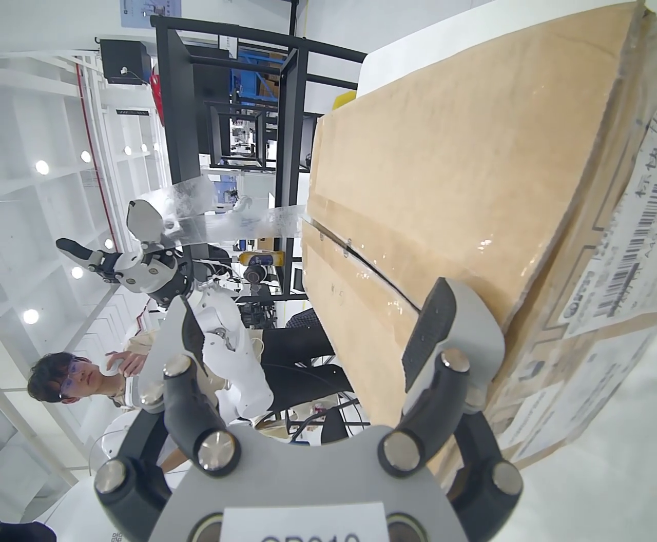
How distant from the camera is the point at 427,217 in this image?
120mm

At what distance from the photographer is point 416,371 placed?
0.084 m

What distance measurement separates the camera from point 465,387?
2.67 inches

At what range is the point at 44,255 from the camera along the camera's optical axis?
372.2 centimetres

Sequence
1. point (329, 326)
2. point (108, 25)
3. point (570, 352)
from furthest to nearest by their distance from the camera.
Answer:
point (108, 25)
point (329, 326)
point (570, 352)

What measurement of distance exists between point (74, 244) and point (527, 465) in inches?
20.88

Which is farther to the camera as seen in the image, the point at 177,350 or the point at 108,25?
the point at 108,25

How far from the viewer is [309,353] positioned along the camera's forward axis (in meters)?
1.053

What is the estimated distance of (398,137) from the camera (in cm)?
14.0

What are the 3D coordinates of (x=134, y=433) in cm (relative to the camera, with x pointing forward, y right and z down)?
(7.0, -5.4, 4.6)

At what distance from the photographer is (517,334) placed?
0.089 meters

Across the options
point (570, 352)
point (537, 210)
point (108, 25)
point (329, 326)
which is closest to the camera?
point (537, 210)

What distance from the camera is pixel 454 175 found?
10.3 centimetres

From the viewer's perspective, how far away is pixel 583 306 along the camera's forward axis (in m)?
0.091

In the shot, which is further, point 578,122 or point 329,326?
point 329,326

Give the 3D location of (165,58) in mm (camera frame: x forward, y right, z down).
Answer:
(555, -377, -525)

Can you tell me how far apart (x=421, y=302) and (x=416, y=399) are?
6.3 centimetres

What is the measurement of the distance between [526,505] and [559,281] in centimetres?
30.3

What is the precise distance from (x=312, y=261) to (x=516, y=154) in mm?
246

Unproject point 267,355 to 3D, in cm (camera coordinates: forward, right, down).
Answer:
(101.3, -21.8, 33.7)

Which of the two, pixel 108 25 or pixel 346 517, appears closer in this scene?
pixel 346 517

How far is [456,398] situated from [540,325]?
2.02 inches

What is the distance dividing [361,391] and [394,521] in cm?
16.0
